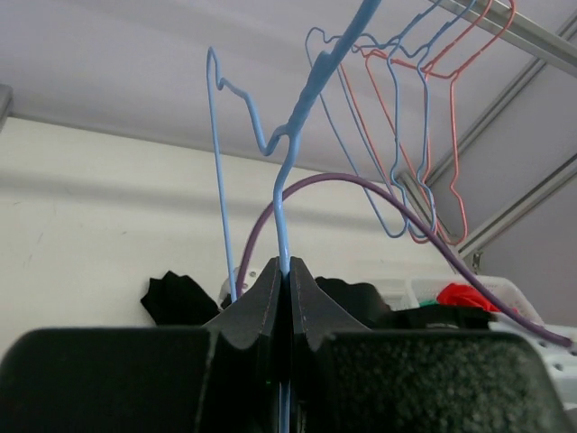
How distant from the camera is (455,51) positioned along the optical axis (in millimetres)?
805

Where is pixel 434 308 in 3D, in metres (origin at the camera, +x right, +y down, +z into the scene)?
(0.130, 0.077, 0.317)

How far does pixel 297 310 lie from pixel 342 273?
0.668m

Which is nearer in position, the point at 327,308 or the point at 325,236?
the point at 327,308

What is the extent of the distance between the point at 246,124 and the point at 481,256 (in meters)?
0.712

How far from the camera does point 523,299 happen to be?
76.9 cm

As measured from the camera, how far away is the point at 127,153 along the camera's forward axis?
71.2 centimetres

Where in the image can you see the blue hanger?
(283,221)

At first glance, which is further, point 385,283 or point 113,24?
point 385,283

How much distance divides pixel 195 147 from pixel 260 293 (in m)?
0.794

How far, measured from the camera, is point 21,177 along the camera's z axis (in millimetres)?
578

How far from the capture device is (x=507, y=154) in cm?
93.8

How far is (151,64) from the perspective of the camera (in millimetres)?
673

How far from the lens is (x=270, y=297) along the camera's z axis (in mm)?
98

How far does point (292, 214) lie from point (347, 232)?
14.4 cm

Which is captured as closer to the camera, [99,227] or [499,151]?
[99,227]

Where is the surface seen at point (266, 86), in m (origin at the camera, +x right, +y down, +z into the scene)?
(-0.052, -0.296, 0.768)

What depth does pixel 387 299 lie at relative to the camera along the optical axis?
74.6 centimetres
